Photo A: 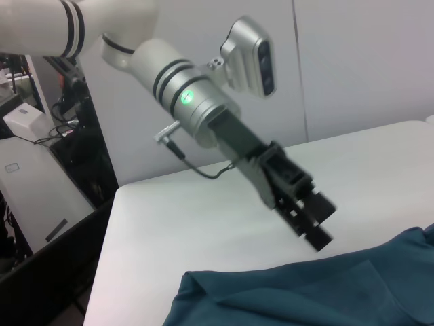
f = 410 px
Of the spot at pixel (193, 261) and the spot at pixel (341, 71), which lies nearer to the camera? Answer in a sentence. For the spot at pixel (193, 261) versus the spot at pixel (341, 71), closer to the camera is the spot at pixel (193, 261).
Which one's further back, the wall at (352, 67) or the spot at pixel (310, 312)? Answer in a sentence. Of the wall at (352, 67) and the spot at pixel (310, 312), the one with the larger depth is the wall at (352, 67).
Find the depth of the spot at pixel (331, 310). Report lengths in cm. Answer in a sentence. From where the picture was taken, the spot at pixel (331, 310) is about 37.2 cm away.
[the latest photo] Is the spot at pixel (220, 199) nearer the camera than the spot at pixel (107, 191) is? Yes.
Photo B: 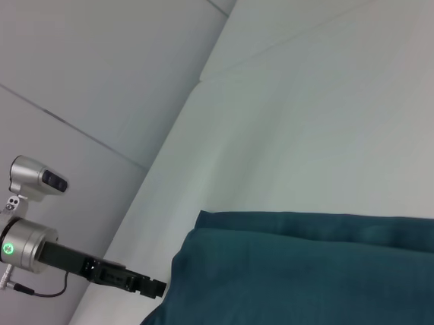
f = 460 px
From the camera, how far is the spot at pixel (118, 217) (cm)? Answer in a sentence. The spot at pixel (118, 217) sits 102.2 cm from the camera.
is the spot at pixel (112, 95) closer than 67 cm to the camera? No.
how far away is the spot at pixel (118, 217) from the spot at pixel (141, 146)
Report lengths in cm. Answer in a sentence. Taking depth into account, the spot at pixel (141, 146) and the spot at pixel (118, 217) are 16.6 cm apart.
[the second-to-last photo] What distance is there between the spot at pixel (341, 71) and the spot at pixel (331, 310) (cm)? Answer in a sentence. In the real scene, the spot at pixel (341, 71) and the spot at pixel (331, 310) are separated by 60.9 cm, point to point.
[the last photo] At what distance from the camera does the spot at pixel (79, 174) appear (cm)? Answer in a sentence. The scene depth at the spot at pixel (79, 174) is 97.5 cm.
